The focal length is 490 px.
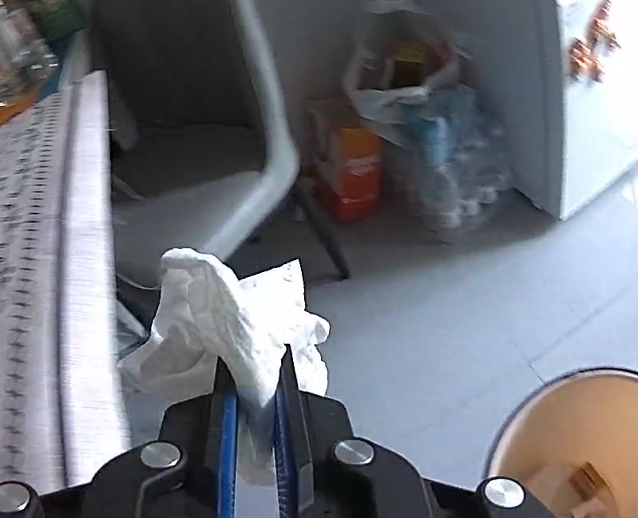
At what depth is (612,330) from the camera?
88.6 cm

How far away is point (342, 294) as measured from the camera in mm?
1148

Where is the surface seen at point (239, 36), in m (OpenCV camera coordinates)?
(-0.112, -0.336, 0.679)

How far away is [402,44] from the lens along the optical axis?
1089 mm

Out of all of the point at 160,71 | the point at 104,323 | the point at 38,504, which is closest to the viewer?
the point at 38,504

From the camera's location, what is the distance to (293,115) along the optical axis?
49.09 inches

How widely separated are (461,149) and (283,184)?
438mm

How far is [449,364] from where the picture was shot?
3.148ft

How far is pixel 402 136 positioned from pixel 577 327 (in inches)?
22.23

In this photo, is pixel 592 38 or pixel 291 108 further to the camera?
pixel 291 108

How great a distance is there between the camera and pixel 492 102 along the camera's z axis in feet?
3.502

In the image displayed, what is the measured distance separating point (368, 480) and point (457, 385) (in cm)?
91.8

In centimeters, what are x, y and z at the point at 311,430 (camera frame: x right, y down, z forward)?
(-0.1, 3.1, 8.6)

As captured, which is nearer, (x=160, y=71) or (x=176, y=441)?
(x=176, y=441)

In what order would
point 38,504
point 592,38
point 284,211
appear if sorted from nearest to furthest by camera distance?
point 38,504 → point 592,38 → point 284,211

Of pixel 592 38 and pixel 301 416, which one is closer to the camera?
pixel 301 416

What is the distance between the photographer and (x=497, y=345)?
95.0cm

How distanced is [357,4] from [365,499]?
1.253 metres

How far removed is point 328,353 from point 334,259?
22.6 centimetres

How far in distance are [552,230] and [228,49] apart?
2.768 feet

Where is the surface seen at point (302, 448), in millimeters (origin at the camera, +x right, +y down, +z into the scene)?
(-2, 32, 79)

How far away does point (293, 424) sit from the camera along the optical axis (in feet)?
0.278

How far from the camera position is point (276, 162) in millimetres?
819
